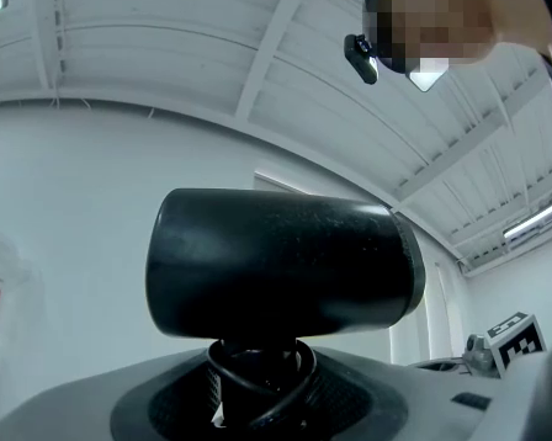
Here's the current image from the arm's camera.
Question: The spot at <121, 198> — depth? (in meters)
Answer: 0.861 meters.

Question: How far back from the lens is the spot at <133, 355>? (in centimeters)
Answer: Roughly 50.2 centimeters.

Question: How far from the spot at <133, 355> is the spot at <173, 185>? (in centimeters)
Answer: The distance is about 95.1 centimeters.

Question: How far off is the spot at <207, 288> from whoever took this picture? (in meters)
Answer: Looks like 0.072 meters.

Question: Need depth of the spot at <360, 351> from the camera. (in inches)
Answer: The spot at <360, 351> sits about 45.9 inches away.

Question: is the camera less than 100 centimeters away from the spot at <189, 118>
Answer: nope

